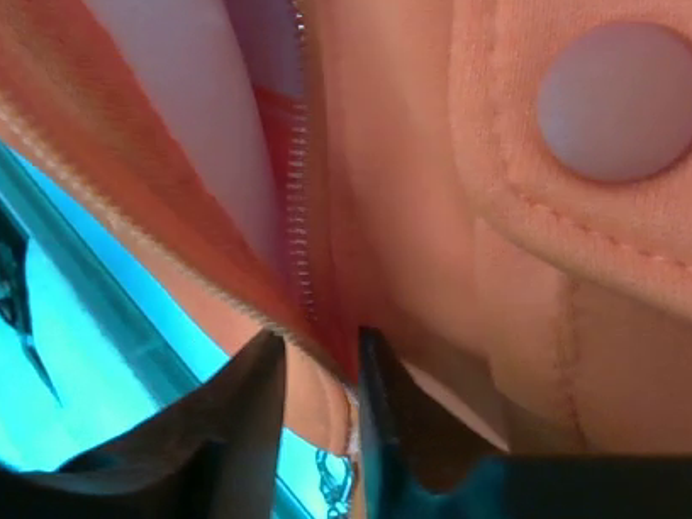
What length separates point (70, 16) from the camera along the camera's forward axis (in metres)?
0.102

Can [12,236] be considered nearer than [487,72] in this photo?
No

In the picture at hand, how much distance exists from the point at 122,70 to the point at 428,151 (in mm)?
52

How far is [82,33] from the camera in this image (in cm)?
10.3

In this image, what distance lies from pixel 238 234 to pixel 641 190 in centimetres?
7.8

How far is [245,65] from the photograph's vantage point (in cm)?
13.8

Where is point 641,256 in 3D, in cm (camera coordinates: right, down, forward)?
(3.0, 0.0, 6.7)

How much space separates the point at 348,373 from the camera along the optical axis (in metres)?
0.153

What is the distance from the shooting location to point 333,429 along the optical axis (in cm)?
17.1

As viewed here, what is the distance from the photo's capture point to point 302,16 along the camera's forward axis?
12.0 cm

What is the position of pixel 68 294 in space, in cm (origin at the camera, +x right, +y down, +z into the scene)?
(-13.7, 1.7, 32.8)

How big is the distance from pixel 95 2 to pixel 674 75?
3.48 inches

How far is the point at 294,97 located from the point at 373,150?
0.024m

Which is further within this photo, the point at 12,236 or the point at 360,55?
the point at 12,236

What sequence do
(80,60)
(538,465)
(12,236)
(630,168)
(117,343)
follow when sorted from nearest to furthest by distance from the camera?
(538,465), (630,168), (80,60), (117,343), (12,236)

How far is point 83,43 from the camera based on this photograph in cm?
10.3

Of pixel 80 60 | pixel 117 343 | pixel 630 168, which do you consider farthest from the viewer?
pixel 117 343

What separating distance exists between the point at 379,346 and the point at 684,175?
0.074 m

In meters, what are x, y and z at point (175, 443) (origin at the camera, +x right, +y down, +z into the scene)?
(-0.021, 0.023, 0.082)

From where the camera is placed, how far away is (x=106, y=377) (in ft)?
1.082

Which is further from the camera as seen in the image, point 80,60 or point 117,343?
point 117,343

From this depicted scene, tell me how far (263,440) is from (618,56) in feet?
0.303

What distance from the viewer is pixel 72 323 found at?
341 millimetres
